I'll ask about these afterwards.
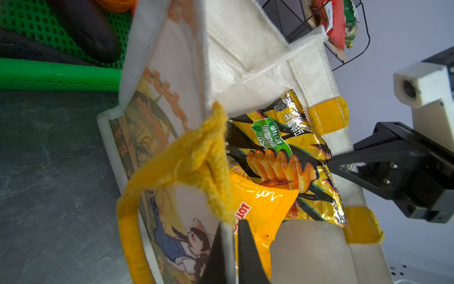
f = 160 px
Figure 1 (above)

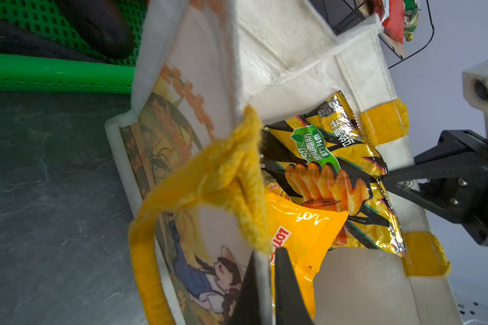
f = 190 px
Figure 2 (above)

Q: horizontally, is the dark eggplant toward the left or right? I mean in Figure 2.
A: left
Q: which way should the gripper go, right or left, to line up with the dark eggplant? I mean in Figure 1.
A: left
